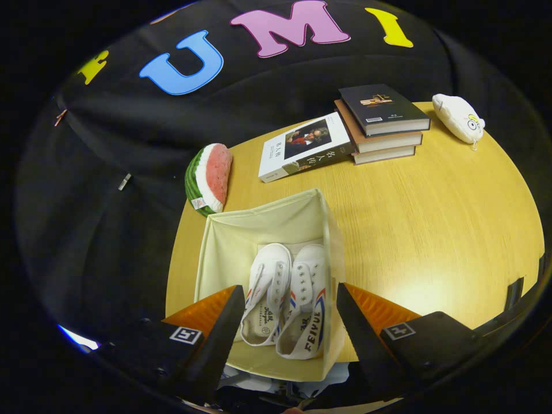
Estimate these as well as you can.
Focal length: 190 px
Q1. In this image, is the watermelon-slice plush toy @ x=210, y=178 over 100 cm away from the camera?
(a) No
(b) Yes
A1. a

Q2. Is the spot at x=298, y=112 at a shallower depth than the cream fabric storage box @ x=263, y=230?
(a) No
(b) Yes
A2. a

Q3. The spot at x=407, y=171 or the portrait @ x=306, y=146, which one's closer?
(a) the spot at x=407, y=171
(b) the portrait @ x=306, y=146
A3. a

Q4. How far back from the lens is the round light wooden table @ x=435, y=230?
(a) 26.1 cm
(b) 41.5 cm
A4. a

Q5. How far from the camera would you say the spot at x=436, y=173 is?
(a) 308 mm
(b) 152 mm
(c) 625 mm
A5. a

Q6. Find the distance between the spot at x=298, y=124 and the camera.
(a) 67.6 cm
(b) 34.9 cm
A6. a

